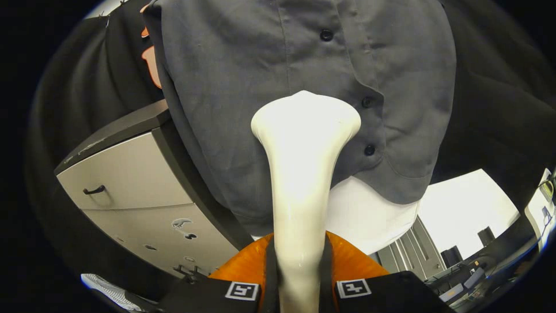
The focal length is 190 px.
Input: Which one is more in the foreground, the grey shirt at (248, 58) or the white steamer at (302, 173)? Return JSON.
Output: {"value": "white steamer"}
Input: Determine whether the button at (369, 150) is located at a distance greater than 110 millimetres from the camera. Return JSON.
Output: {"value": true}
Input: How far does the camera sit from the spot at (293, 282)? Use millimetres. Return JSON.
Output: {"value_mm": 92}
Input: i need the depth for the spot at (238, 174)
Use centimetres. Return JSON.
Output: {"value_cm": 24.7}
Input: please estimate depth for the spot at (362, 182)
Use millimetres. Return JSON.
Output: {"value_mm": 272}
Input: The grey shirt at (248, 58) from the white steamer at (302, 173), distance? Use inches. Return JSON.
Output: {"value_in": 6.4}
